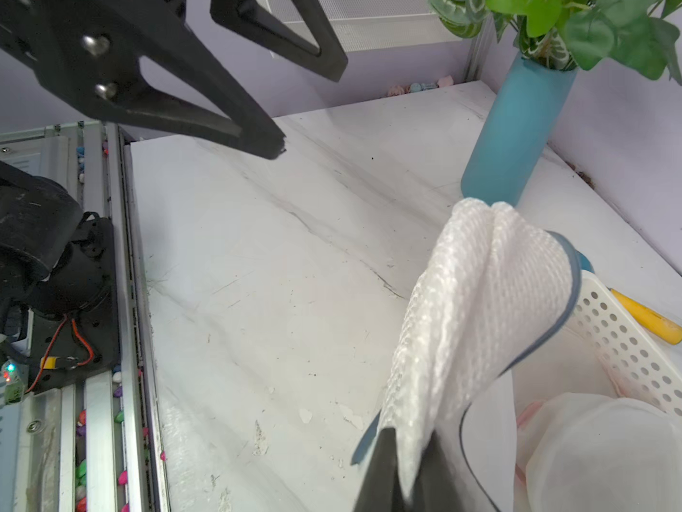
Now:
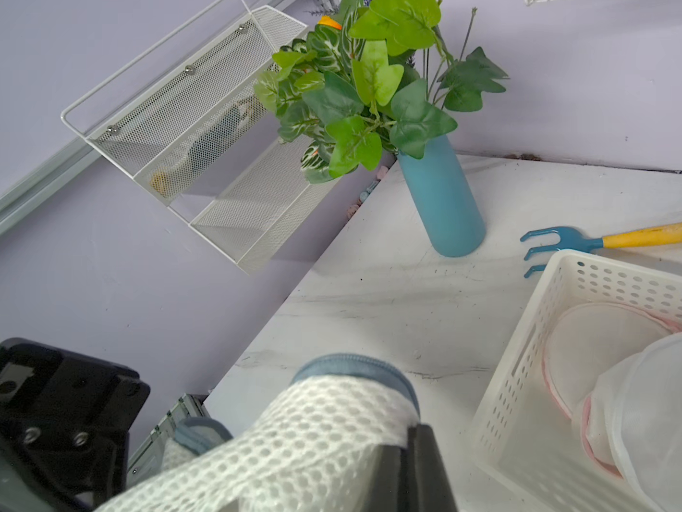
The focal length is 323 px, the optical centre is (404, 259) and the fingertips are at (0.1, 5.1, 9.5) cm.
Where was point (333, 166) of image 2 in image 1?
out of view
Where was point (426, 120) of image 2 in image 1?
[624, 34]
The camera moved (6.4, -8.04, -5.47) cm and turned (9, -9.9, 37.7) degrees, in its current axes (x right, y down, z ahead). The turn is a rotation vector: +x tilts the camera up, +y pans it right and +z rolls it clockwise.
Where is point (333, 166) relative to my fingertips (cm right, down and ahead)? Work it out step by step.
Match in image 1: out of view, so can't triangulate
Depth by eye ≈ 31.4 cm
Right of the camera ≈ -6.9 cm
Down from the camera ≈ -8.4 cm
From the fingertips = (right, down, depth) − fingertips = (-6.9, -8.4, 31.4) − (0.1, 5.1, 9.5) = (-7.0, -13.5, 21.9) cm
Between the fingers? no
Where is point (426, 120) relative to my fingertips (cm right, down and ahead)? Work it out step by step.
Match in image 1: (624, 34)
Lens distortion: small
Corrected for the turn = (624, 34) rotated by (-9, 9.9, -37.7) degrees = (505, -13)
Disparity in y = -13 − 120 = -133 px
Pixels from centre = -13 − 259 = -272 px
Depth = (focal length × move down − pixels from centre × move ahead) / disparity = (323 × (-8.04) − (-272) × (-5.47)) / (-133) = (-2596.92 − 1487.84) / (-133) = -4084.76 / (-133) = 30.7 cm
Right of the camera ≈ 2.1 cm
Down from the camera ≈ -12.3 cm
From the fingertips = (right, down, depth) − fingertips = (2.1, -12.3, 30.7) − (0.1, 5.1, 9.5) = (2.0, -17.4, 21.2) cm
Between the fingers? no
